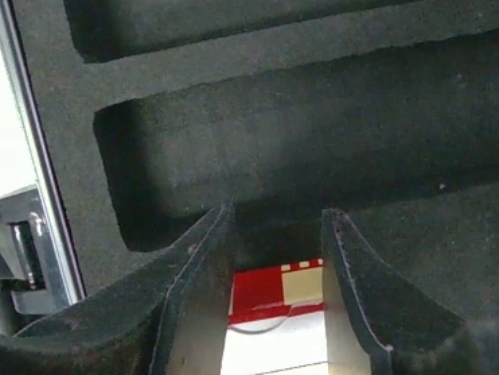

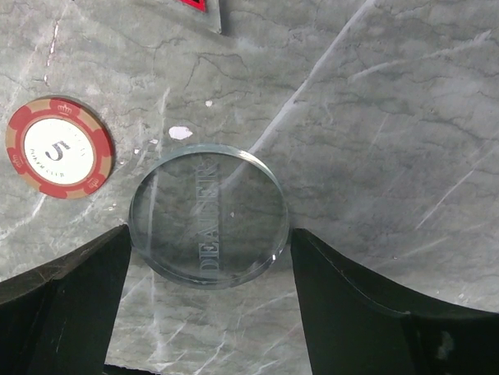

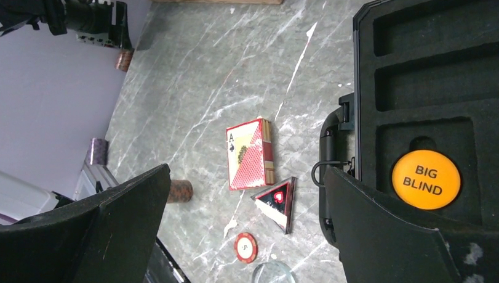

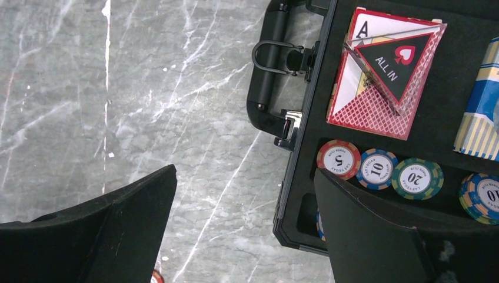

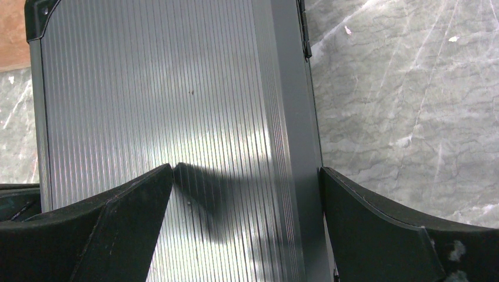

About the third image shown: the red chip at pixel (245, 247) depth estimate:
368 millimeters
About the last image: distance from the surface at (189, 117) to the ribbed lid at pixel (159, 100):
25 millimeters
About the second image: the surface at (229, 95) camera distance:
127 millimeters
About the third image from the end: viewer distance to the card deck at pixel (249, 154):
363 millimeters
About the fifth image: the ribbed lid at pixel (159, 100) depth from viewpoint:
155 millimeters
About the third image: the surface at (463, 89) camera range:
210 millimeters
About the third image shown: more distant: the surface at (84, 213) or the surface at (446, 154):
The surface at (446, 154)
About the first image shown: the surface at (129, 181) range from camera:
171 millimeters
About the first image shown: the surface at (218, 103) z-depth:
174 millimeters
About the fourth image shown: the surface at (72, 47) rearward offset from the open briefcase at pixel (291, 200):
58 millimeters
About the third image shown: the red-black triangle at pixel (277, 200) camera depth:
340 millimeters
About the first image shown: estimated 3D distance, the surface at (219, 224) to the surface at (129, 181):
49 millimeters
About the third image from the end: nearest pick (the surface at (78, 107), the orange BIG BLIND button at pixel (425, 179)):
The orange BIG BLIND button at pixel (425, 179)
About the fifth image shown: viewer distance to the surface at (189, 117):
147 millimeters
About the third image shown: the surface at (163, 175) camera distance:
141 millimeters
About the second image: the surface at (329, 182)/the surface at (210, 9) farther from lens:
The surface at (329, 182)
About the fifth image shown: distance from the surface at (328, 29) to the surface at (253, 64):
120 millimeters
